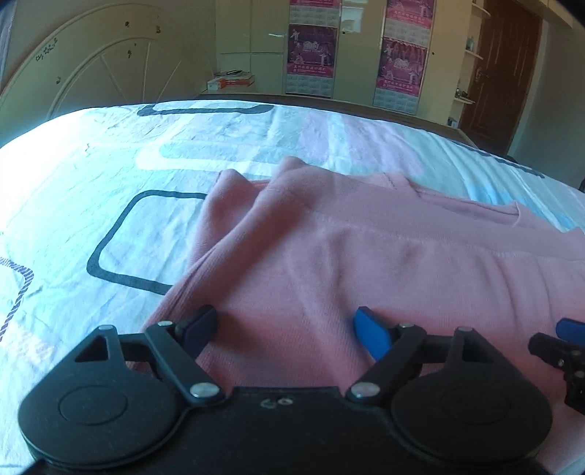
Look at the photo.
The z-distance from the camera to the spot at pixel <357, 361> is 0.13 m.
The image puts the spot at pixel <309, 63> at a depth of 1.84 m.
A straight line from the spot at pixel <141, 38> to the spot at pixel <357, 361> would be 1.53 m long.
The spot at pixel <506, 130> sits 2.18 m from the camera.
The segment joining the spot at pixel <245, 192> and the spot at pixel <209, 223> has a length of 0.04 m.
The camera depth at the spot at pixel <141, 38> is 0.89 m.
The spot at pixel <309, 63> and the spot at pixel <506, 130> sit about 2.41 m from each other.
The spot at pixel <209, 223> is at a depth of 0.19 m.
